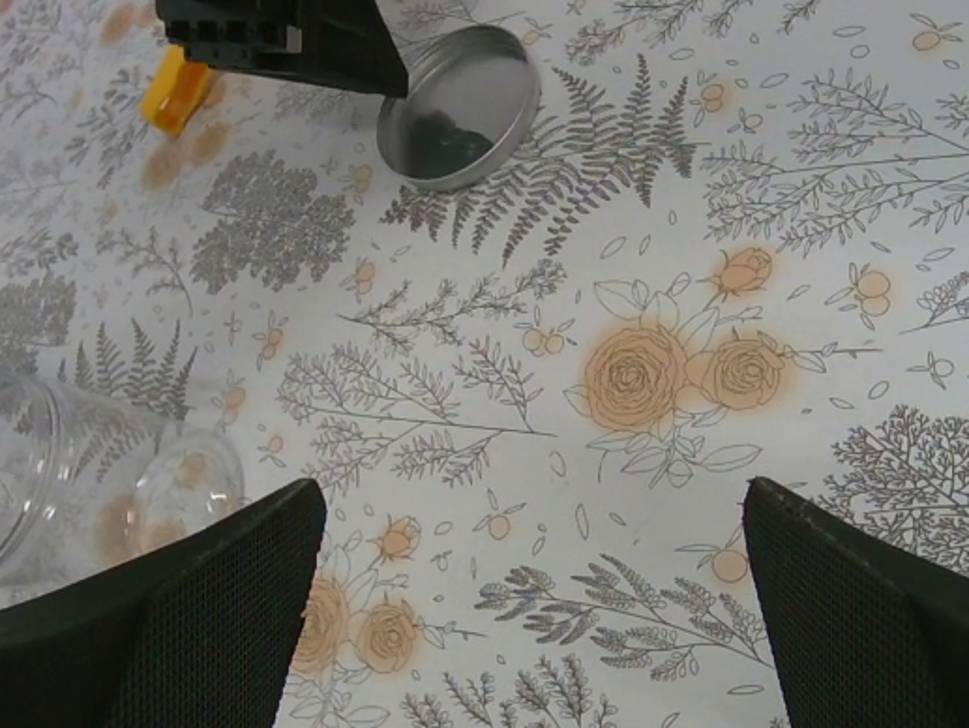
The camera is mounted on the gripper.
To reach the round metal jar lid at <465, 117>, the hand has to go left.
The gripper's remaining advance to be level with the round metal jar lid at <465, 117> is 25.3 centimetres.
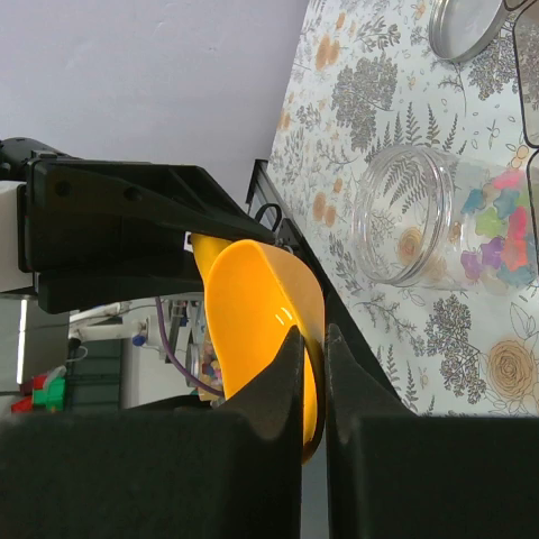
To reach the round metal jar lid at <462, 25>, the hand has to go right.
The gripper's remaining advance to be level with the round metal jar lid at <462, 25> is 30.4 centimetres.
